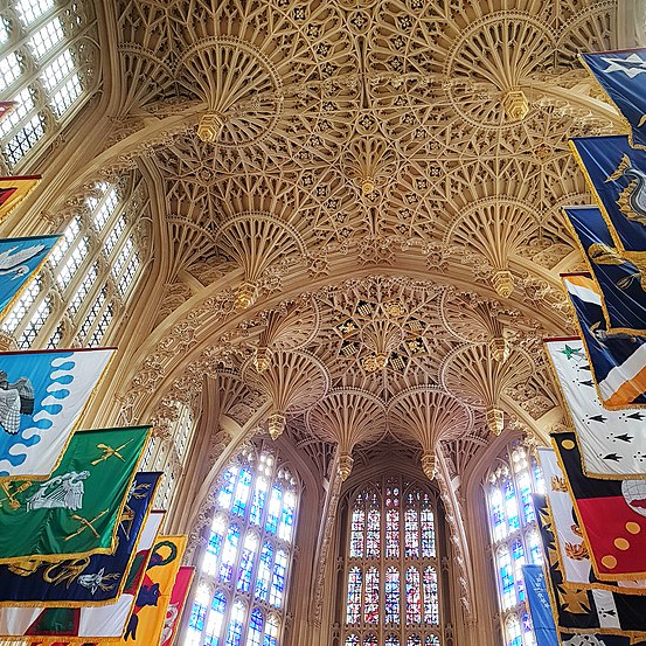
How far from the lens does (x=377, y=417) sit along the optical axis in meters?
28.1

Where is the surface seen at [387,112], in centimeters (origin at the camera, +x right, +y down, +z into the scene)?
(189, -617, 1866)

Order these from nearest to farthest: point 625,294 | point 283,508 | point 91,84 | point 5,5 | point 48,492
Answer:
point 625,294 → point 48,492 → point 5,5 → point 91,84 → point 283,508

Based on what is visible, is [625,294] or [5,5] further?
[5,5]

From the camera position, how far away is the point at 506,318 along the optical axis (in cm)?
2077

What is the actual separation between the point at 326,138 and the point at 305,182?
1.64 m

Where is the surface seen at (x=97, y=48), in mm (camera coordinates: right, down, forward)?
(-5850, -7126, 16643)

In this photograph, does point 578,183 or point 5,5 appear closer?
point 5,5

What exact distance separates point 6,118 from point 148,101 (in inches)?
200

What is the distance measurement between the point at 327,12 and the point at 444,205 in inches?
259

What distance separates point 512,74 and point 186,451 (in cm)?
1674

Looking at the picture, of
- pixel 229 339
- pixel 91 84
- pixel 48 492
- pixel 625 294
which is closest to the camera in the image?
pixel 625 294

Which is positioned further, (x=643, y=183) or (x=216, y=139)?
(x=216, y=139)

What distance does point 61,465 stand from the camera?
420 inches

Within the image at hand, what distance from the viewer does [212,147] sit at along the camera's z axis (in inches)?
763

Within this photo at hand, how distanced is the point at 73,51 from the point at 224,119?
3977 mm

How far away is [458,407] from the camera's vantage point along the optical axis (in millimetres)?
26850

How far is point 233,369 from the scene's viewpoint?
25802 mm

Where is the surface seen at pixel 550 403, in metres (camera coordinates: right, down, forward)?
(8.47, 3.00, 23.51)

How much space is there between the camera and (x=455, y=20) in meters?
16.7

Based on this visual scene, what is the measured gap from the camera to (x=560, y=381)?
1026 centimetres

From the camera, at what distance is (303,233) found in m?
20.6

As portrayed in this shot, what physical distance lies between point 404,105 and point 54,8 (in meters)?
9.32
